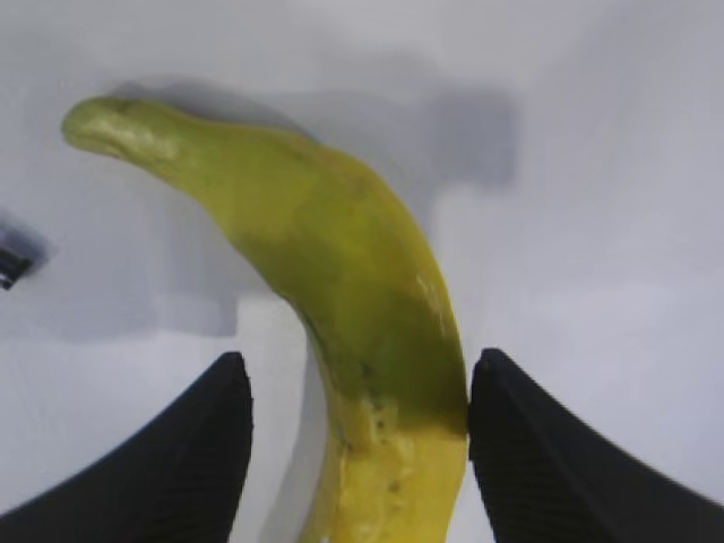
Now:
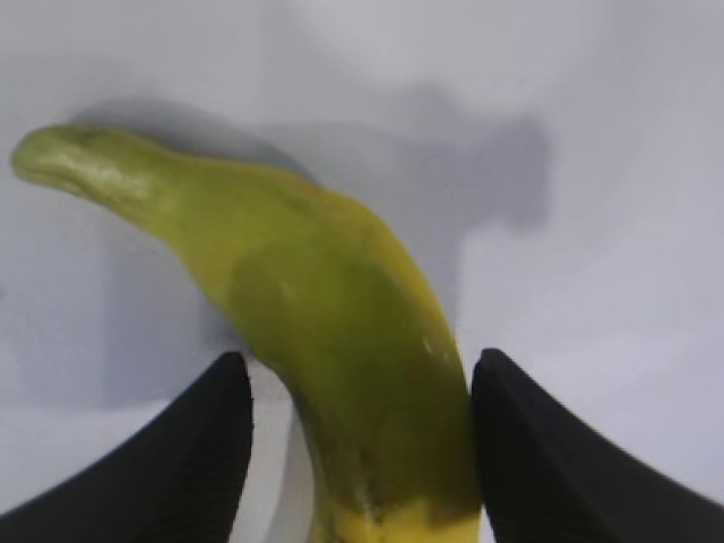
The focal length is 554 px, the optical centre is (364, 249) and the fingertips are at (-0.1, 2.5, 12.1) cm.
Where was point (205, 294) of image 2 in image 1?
[229, 240]
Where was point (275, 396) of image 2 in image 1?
[291, 323]
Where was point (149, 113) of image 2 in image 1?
[175, 88]
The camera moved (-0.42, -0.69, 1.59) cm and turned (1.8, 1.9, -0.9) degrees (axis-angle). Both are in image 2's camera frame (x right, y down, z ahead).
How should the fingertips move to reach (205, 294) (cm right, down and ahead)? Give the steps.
In image 1: (229, 240)
Lens distortion: small
With the camera's turn undone = (229, 240) rotated by (-1.8, -1.9, 0.9) degrees = (209, 255)
Shift in y = 255 - 294 = -39 px
Pixels from centre = 255 - 249 = 6 px
Depth = (focal length * move down - pixels from centre * move ahead) / shift = (554 * (-0.69) - 6 * 1.59) / (-39) = (-382.26 - 9.54) / (-39) = -391.8 / (-39) = 10.0 cm
Right of the camera = (x - centre x) * depth / focal length = (205 - 364) * 10.0 / 554 = -2.9 cm
Down from the camera = (y - centre y) * depth / focal length = (294 - 249) * 10.0 / 554 = 0.8 cm
Offset = (right, down, depth) - fingertips = (-2.9, 0.8, 10.0) - (-0.1, 2.5, 12.1) = (-2.8, -1.7, -2.1) cm
Would the fingertips close on that exact spot? no
